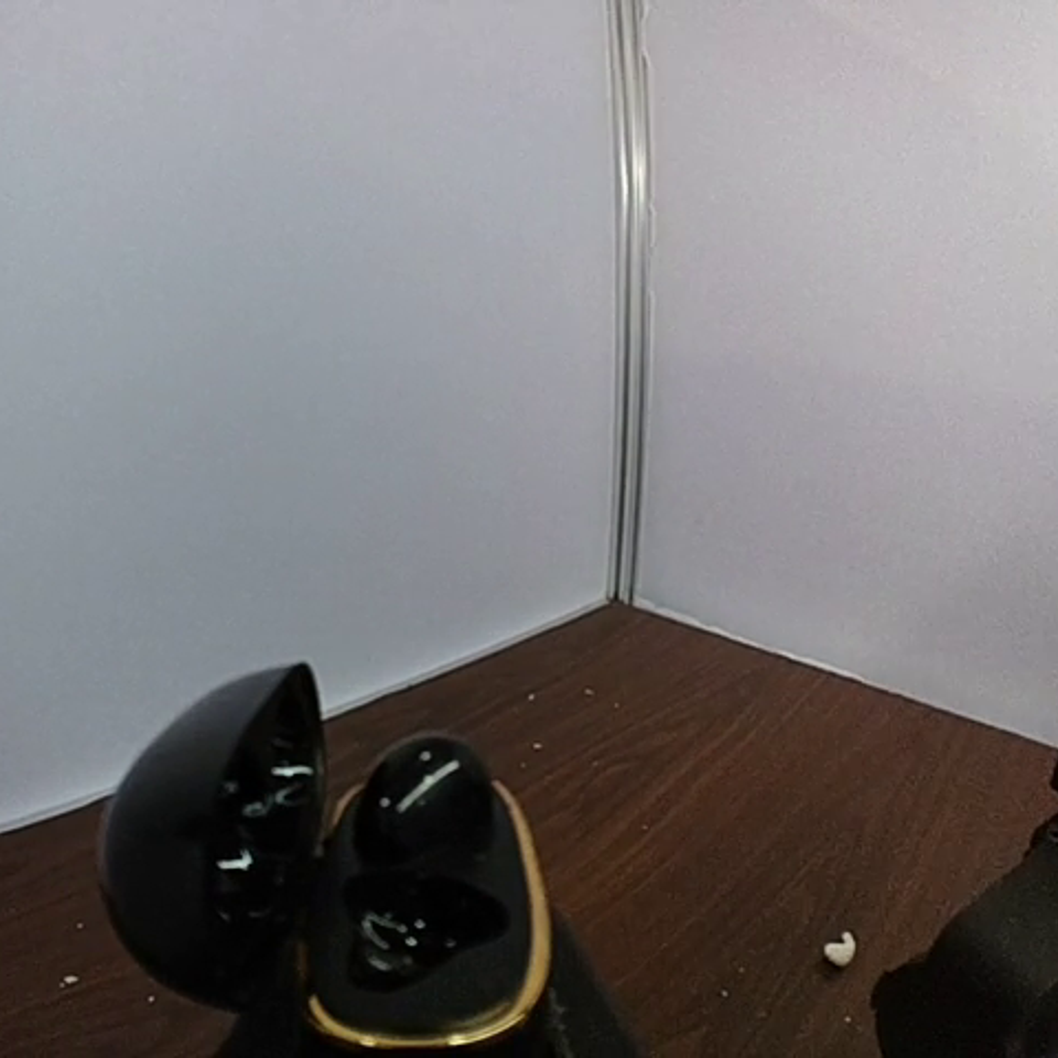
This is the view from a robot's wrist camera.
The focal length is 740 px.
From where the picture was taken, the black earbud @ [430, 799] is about 7.7 centimeters away.
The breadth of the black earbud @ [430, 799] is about 1.5 centimeters.
